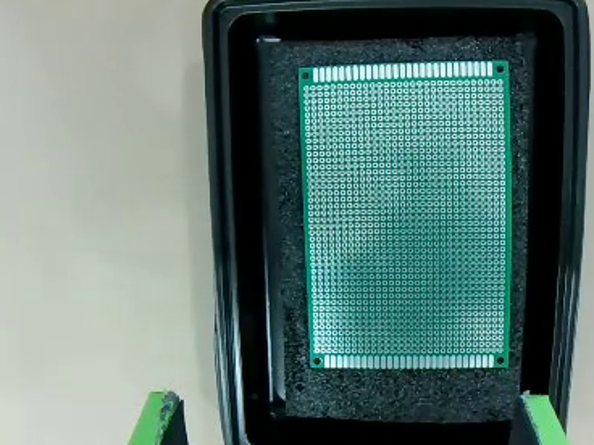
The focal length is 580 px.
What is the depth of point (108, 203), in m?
0.25
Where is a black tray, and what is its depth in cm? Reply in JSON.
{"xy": [267, 439], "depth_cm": 23.4}
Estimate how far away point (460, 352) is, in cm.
22.4
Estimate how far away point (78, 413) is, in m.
0.27
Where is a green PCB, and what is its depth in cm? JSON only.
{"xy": [405, 160], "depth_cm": 21.4}
